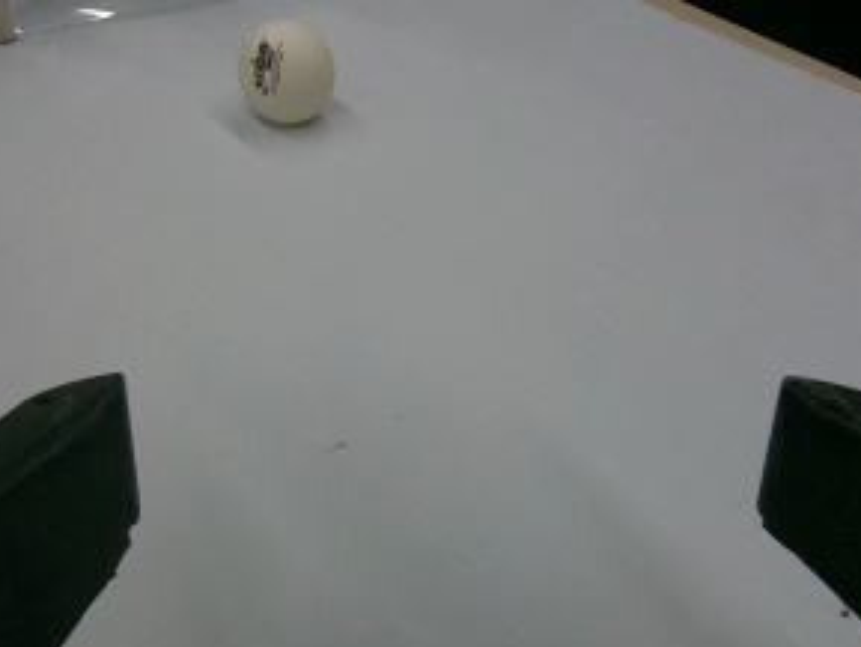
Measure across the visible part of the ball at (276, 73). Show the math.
Physical span ≈ 3.8 cm
Opposite edges: (239, 73), (335, 73)
Apparent span = 335 − 239 = 96 px
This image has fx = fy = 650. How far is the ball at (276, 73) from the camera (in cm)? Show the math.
Depth = focal length × physical span ÷ apparent span = 650 × 3.8 ÷ 96 = 25.7 cm
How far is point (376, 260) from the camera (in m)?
0.23
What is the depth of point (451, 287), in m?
0.22
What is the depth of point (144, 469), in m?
0.16
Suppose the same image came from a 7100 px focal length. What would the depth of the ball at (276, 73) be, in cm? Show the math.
Depth = focal length × physical span ÷ apparent span = 7100 × 3.8 ÷ 96 = 281.0 cm
